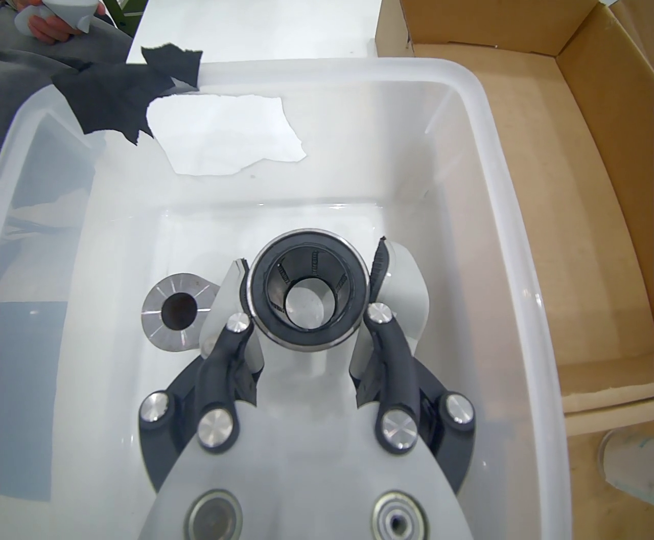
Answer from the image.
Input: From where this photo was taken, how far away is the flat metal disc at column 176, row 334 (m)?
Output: around 0.115 m
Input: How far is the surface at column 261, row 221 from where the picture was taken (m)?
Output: around 0.186 m
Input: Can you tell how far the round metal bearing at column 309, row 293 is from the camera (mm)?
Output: around 168 mm
